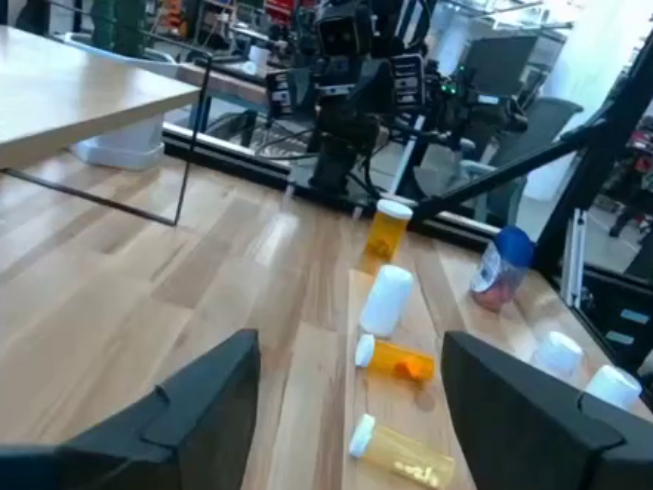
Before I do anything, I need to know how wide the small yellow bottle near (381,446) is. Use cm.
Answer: 2.4 centimeters
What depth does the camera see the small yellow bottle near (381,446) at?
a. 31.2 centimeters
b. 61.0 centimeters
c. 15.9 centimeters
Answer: a. 31.2 centimeters
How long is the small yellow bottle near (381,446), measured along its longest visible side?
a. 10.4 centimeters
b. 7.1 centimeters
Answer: b. 7.1 centimeters
